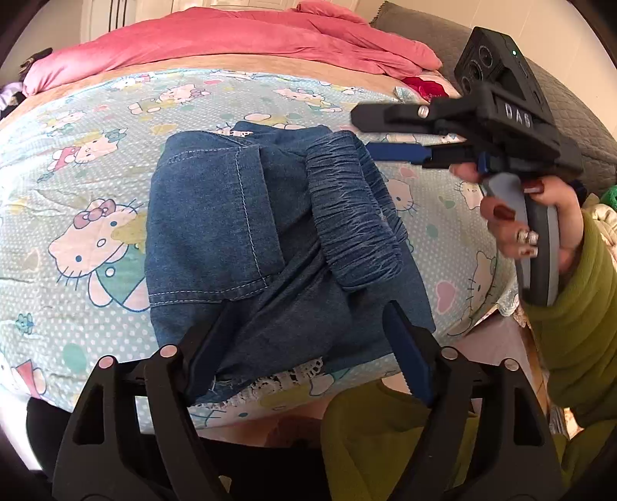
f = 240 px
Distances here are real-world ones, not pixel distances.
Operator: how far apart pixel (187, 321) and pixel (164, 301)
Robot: 1.6 centimetres.
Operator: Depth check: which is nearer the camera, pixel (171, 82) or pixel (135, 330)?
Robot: Pixel (135, 330).
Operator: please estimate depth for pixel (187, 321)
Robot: 10.0 centimetres.
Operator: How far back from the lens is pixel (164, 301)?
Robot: 10.1 centimetres.
